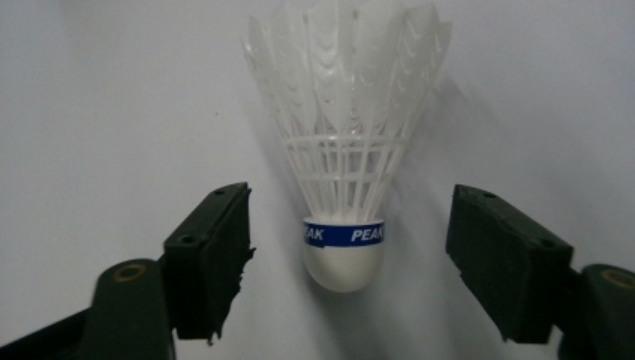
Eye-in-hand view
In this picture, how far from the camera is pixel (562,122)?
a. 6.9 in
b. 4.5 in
b.
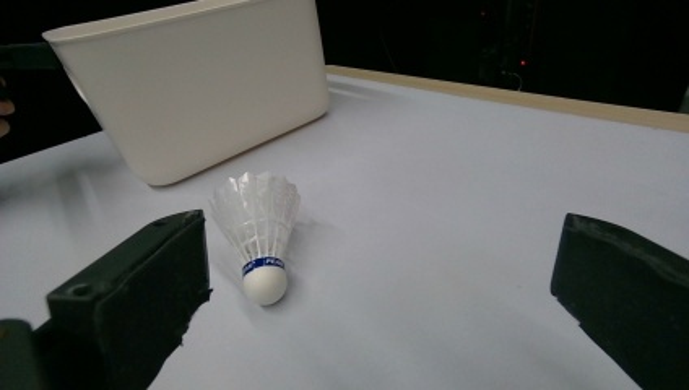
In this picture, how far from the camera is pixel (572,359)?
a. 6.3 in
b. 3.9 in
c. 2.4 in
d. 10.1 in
a.
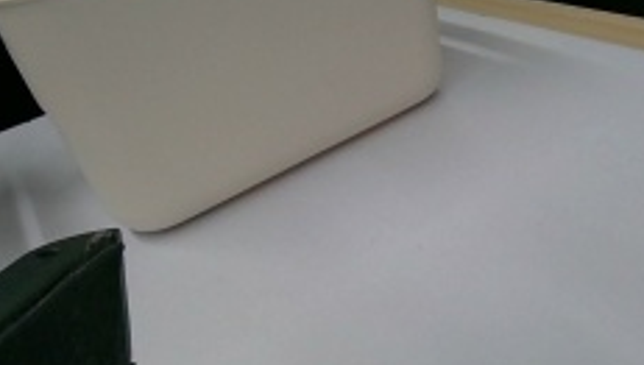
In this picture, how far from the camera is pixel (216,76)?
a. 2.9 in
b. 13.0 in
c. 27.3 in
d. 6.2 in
b.
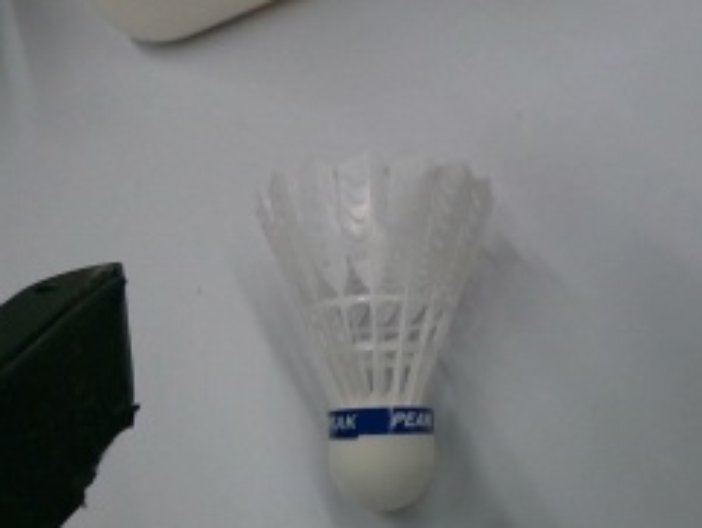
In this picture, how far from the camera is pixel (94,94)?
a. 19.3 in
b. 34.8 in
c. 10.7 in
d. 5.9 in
c.
